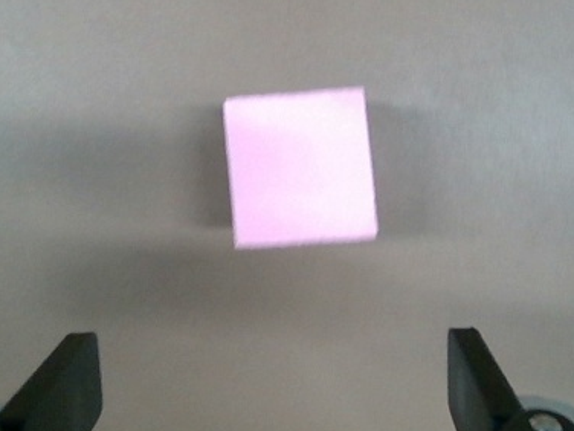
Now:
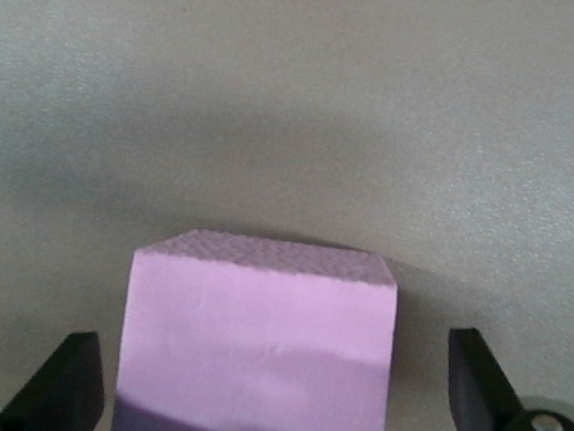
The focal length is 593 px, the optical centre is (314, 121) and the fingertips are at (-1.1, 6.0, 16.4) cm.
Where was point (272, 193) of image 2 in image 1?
[296, 61]
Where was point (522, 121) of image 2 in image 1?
out of view
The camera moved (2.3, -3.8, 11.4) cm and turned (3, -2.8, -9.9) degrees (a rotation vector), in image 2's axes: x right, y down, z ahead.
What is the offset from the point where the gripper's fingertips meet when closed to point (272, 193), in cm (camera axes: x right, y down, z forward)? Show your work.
Same point in image 1: (296, 61)
Lens distortion: small
Corrected for the turn = (296, 61) rotated by (-3, 2.8, 9.9) degrees = (333, 92)
Parallax in y = 92 − 193 = -101 px
Pixels from centre = 92 − 121 = -29 px
Depth = (focal length × move down − pixels from centre × move ahead) ÷ parallax = (593 × (-3.8) − (-29) × 11.4) ÷ (-101) = (-2253.4 − (-330.6)) ÷ (-101) = -1922.8 ÷ (-101) = 19.0 cm
Right of the camera = (x − centre x) × depth ÷ focal length = (272 − 314) × 19.0 ÷ 593 = -1.3 cm
Down from the camera = (y − centre y) × depth ÷ focal length = (193 − 121) × 19.0 ÷ 593 = 2.3 cm
Offset = (right, down, depth) − fingertips = (-1.3, 2.3, 19.0) − (-1.1, 6.0, 16.4) = (-0.2, -3.7, 2.6) cm
Is that point where the fingertips would close? no
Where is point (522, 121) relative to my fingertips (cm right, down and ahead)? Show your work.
Same point in image 1: out of view, so can't triangulate
Depth by eye ≈ 18.7 cm
Right of the camera = (x − centre x) × depth ÷ focal length = (522 − 314) × 18.7 ÷ 593 = 6.6 cm
Down from the camera = (y − centre y) × depth ÷ focal length = (121 − 121) × 18.7 ÷ 593 = 0.0 cm
Offset = (right, down, depth) − fingertips = (6.6, 0.0, 18.7) − (-1.1, 6.0, 16.4) = (7.7, -6.0, 2.3) cm
Is that point where the fingertips would close? no
